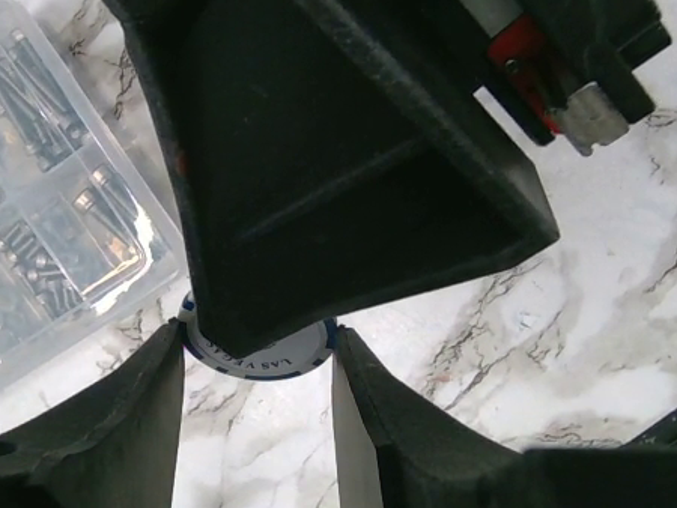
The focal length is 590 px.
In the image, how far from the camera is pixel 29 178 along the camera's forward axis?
23.5cm

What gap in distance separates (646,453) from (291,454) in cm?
29.9

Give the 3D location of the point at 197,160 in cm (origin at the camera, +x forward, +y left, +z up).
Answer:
(10.1, 2.5, 1.6)

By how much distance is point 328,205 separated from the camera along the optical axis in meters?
0.103

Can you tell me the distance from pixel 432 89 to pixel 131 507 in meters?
0.074

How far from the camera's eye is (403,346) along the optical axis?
0.982 feet

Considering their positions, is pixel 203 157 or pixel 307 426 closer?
pixel 203 157

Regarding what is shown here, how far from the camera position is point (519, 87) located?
85mm

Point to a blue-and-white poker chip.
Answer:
(271, 356)

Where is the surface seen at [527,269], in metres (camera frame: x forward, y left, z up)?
(0.290, -0.090, -0.008)

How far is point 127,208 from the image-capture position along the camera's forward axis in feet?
0.789

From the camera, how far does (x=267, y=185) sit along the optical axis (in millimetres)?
103

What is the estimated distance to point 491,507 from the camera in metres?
0.044

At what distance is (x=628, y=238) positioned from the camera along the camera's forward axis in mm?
286

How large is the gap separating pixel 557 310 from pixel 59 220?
0.234 m

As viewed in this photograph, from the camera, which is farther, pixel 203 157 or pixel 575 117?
pixel 203 157

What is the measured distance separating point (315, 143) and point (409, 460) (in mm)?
51

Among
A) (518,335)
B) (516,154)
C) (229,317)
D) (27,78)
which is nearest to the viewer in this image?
(516,154)
